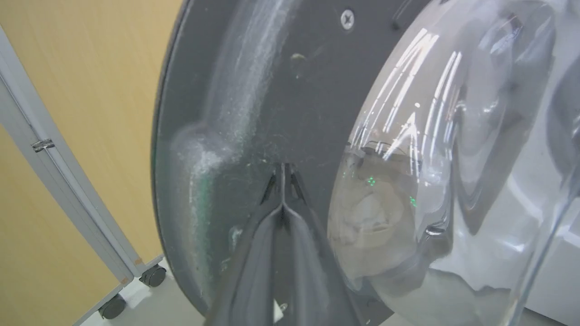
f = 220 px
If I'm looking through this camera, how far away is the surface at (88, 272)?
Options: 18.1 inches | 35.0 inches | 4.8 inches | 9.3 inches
18.1 inches
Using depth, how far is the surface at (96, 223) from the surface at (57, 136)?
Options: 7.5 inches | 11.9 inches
7.5 inches
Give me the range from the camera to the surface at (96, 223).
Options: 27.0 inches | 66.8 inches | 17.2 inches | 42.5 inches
17.2 inches
